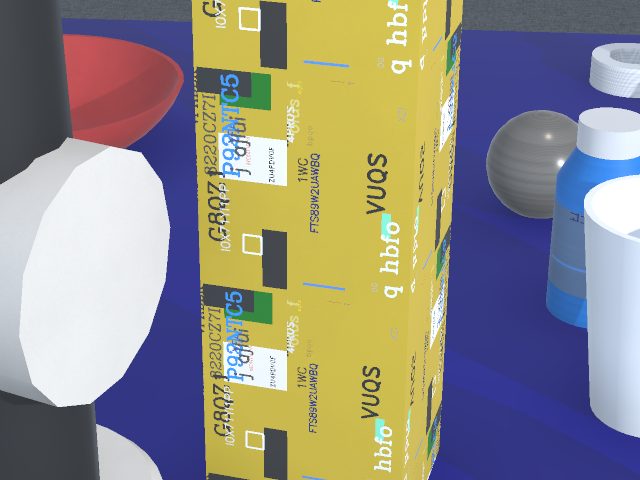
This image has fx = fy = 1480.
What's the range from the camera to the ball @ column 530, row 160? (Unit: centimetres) Somewhere near 74.8 centimetres.
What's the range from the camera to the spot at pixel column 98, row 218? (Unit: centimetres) About 43.6 centimetres from the camera.
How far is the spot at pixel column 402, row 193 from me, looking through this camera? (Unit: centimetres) 46.3 centimetres from the camera.
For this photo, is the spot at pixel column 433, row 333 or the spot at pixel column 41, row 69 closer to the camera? The spot at pixel column 41, row 69.
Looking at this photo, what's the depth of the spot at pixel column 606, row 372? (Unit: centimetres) 59.2 centimetres, roughly.
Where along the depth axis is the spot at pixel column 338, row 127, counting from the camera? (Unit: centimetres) About 45.9 centimetres.
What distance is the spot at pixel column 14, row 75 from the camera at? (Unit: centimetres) I'd say 40.9 centimetres.
